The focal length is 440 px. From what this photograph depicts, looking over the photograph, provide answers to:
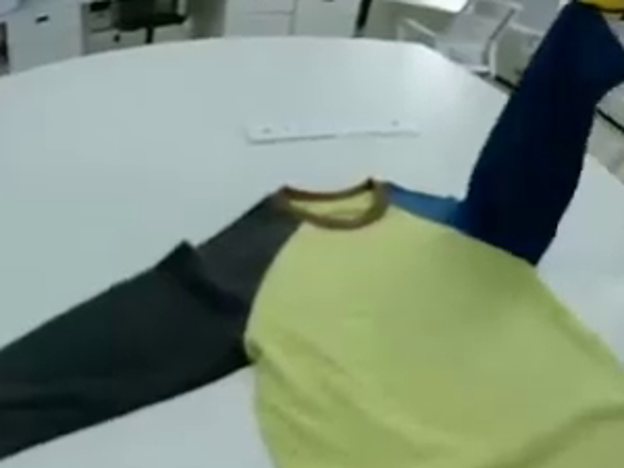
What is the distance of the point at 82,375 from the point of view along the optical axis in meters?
0.30

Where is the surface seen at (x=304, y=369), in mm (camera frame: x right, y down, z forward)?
(-6, 103, 327)

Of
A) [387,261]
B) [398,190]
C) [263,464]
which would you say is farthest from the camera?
[398,190]

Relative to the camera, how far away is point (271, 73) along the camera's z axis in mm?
865

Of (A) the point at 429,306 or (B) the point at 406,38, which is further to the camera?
(B) the point at 406,38

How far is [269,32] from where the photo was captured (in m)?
2.37

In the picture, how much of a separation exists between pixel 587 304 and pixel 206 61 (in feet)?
2.80

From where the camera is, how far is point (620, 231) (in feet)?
1.99

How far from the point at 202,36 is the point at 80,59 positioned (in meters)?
1.94

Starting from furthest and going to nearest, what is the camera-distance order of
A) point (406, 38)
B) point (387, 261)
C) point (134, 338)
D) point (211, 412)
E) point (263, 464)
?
point (406, 38) → point (387, 261) → point (134, 338) → point (211, 412) → point (263, 464)

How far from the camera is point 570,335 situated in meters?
0.40

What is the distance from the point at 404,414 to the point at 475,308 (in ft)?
0.49

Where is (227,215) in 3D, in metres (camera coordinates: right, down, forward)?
(-0.091, -0.022, 0.477)

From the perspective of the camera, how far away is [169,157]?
22.14 inches

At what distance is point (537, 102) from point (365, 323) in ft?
0.88

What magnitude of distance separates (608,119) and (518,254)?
5036 millimetres

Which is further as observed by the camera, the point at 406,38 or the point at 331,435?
the point at 406,38

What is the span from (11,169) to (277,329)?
476 mm

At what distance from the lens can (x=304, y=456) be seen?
0.895ft

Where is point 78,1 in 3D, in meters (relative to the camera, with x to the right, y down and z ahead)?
(-1.197, -1.252, 1.799)

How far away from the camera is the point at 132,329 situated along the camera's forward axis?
339 mm

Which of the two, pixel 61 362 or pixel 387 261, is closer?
pixel 61 362

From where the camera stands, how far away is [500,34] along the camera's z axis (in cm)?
232.5
